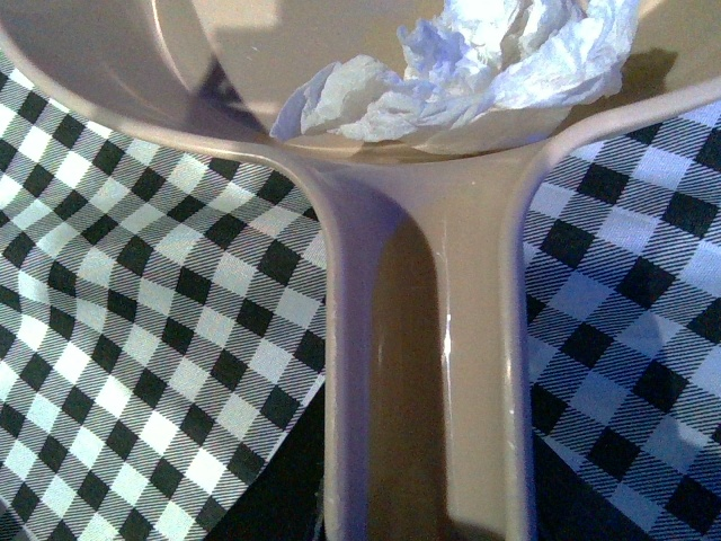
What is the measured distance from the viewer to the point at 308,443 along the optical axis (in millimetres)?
71

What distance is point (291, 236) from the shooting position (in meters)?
0.14

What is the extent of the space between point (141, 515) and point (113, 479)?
0.02m

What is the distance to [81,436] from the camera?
15.3 cm

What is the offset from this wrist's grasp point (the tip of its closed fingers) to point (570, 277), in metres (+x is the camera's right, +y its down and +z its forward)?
(0.048, -0.021, 0.019)

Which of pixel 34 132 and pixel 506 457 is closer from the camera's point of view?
pixel 506 457

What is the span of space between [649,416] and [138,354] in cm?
15.3

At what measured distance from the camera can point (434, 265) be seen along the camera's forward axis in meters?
0.08

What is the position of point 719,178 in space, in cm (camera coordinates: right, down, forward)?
(9.2, -2.5, 11.5)

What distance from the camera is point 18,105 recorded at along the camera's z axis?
6.81 inches

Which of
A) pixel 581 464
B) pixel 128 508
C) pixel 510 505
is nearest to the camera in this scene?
pixel 510 505

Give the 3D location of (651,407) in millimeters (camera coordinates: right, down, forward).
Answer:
(74, 33, 114)

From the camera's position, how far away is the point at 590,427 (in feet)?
0.38

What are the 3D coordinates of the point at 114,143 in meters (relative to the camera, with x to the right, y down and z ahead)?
(-0.089, -0.048, 0.161)

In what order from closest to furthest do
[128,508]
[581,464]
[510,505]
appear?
[510,505] < [581,464] < [128,508]

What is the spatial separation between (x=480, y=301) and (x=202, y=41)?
0.13 metres

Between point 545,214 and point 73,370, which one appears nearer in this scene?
point 545,214

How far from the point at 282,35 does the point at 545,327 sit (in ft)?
0.39

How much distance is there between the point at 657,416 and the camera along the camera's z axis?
113 mm

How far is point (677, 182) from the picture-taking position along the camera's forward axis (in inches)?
4.59

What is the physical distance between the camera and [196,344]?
14.5 cm

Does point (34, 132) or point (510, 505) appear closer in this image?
point (510, 505)

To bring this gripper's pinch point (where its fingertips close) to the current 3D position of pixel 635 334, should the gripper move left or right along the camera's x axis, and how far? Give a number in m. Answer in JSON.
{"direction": "right", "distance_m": 0.063}

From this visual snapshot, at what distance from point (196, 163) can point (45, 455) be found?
0.12 m

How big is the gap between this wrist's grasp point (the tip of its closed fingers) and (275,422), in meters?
0.05

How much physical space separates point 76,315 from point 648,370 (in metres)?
0.18

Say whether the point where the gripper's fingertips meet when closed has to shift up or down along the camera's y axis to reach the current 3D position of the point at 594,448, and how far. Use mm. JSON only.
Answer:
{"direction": "down", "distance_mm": 23}
